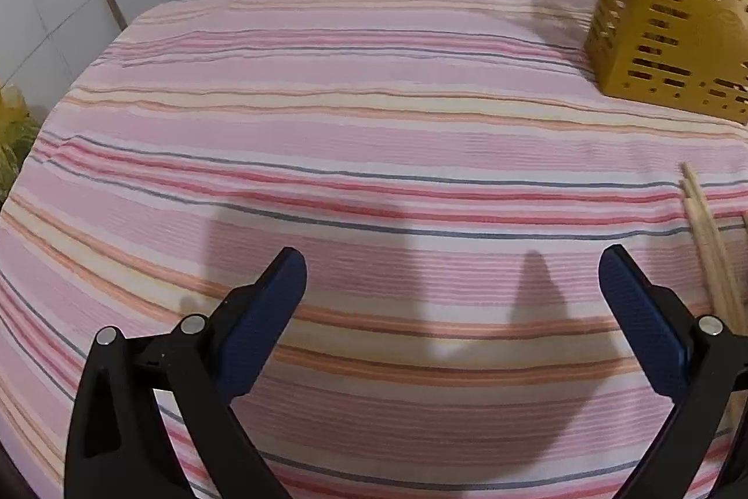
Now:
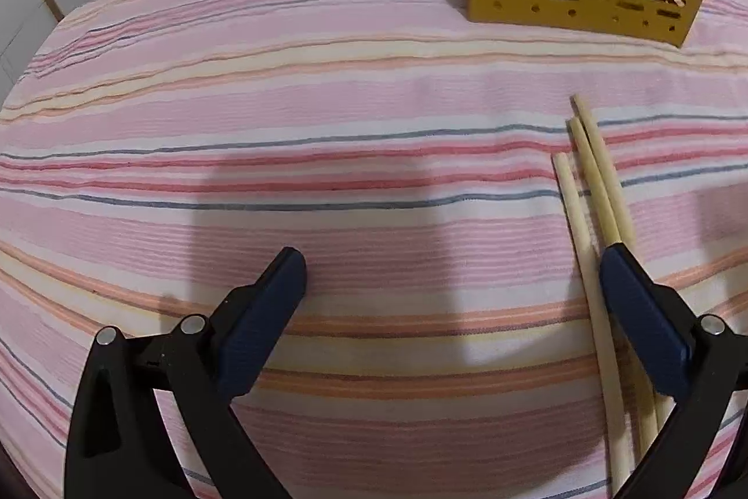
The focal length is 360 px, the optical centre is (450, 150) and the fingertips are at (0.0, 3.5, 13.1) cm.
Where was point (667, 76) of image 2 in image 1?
[743, 150]
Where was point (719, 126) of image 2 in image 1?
out of view
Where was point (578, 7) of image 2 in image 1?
[682, 92]
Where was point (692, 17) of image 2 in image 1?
out of view
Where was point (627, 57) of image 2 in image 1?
[717, 134]
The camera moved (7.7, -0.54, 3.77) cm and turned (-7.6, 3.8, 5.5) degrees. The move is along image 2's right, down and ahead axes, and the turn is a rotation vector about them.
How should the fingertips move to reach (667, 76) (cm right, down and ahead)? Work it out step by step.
Same point in image 1: (743, 150)
Lens distortion: too large to triangulate
Depth by eye ≈ 17.1 cm
Right of the camera ≈ 12.1 cm
Down from the camera ≈ -4.1 cm
Offset = (right, down, depth) - fingertips = (12.1, -4.1, 17.1) - (0.0, 3.5, 13.1) = (12.1, -7.6, 4.0) cm
Between the fingers? no
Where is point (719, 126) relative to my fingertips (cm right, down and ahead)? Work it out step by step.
Same point in image 1: out of view, so can't triangulate
Depth by eye ≈ 15.2 cm
Right of the camera ≈ 14.4 cm
Down from the camera ≈ -1.3 cm
Offset = (right, down, depth) - fingertips = (14.4, -1.3, 15.2) - (0.0, 3.5, 13.1) = (14.4, -4.8, 2.1) cm
Between the fingers? no
